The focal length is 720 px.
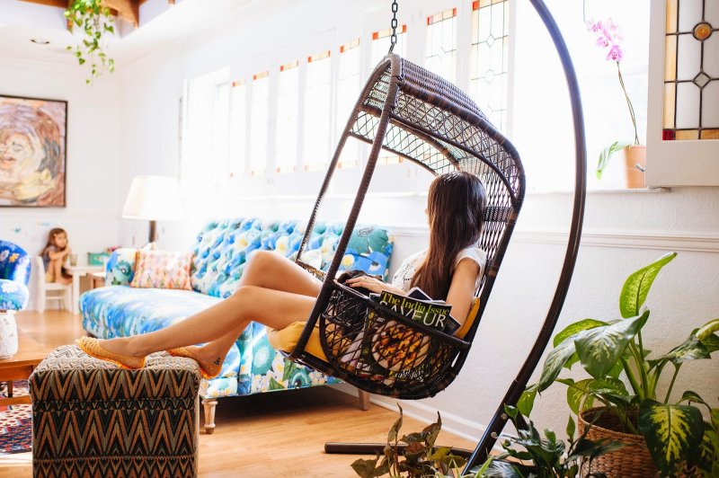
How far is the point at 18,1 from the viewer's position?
222 inches

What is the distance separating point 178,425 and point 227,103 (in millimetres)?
3647

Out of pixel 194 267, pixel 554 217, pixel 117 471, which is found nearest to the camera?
pixel 117 471

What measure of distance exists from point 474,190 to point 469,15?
47.1 inches

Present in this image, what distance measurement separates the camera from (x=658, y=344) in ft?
8.10

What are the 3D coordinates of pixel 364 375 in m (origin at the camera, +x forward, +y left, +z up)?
(2.17, -0.01, -0.41)

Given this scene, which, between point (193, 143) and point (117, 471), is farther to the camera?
point (193, 143)

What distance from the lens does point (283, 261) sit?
2740 millimetres

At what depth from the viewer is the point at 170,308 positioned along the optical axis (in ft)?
12.0

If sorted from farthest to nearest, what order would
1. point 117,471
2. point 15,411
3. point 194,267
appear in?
point 194,267 > point 15,411 > point 117,471

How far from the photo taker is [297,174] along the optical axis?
4.50 m

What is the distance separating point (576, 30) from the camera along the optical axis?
121 inches

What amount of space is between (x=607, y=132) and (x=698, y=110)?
75 centimetres

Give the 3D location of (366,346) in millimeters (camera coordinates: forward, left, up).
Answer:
(2111, -20, -317)

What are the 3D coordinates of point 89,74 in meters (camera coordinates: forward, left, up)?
(7.36, 2.78, 1.70)

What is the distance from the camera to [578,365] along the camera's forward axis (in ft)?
8.89

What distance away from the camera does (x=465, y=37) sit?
3271 millimetres

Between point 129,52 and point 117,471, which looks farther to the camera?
point 129,52

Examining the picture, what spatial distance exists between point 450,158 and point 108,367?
144 centimetres

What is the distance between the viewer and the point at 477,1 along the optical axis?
10.6 ft

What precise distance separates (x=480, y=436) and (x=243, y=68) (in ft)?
10.4

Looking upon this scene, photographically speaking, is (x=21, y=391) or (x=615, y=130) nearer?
(x=615, y=130)

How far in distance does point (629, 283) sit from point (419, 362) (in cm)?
69
